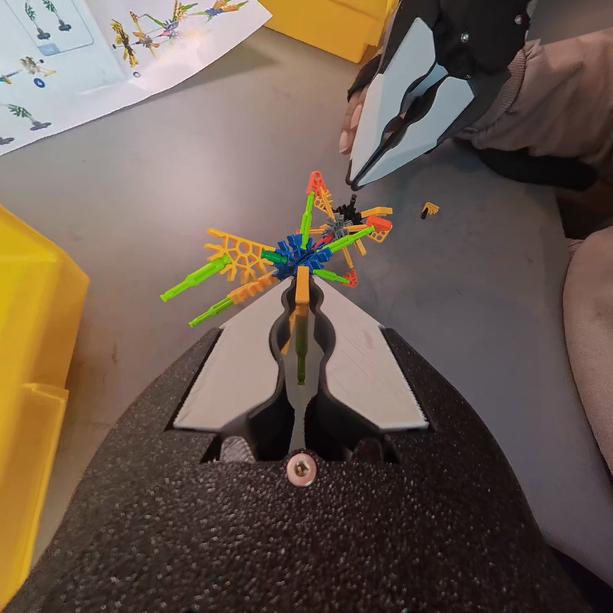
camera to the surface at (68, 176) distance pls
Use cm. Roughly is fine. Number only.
20
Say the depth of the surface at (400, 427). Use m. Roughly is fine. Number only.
0.06
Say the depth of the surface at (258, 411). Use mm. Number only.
67
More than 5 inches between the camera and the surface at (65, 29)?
Yes.
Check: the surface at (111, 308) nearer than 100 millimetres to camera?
No.
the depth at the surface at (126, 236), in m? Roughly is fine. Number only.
0.19
